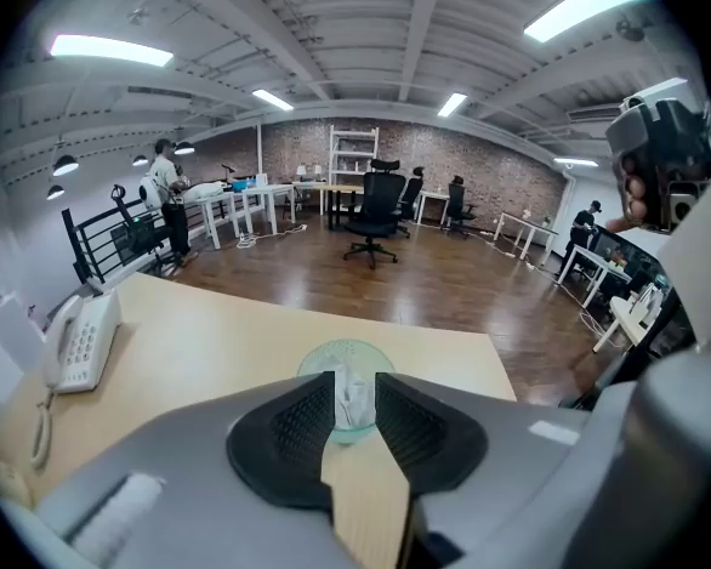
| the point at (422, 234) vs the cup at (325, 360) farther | the point at (422, 234) |
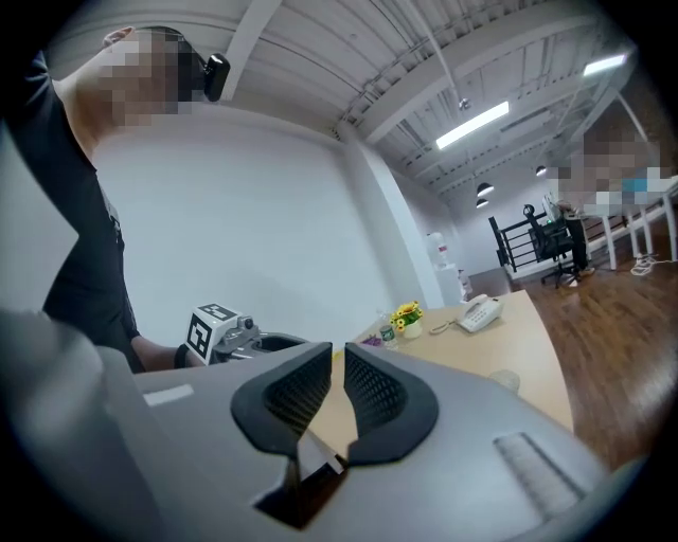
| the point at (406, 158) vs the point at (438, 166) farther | the point at (438, 166) |
